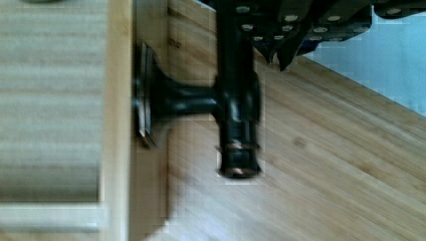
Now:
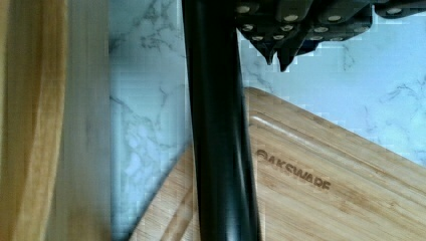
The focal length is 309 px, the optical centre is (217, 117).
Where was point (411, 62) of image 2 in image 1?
out of view
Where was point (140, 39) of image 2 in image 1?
out of view
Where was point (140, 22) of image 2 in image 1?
out of view
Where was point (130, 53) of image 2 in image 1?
out of view
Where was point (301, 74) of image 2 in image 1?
out of view
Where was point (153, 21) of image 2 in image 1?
out of view
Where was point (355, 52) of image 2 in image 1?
out of view
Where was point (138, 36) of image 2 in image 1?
out of view
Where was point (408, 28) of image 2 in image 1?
out of view
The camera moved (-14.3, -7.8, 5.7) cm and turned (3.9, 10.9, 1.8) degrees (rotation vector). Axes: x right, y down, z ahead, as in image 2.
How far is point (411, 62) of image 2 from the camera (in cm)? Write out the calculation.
In image 1: out of view, so can't triangulate
Depth ~ 24.3 cm
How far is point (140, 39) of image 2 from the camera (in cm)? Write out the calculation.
In image 1: out of view, so can't triangulate
Depth ~ 20.9 cm
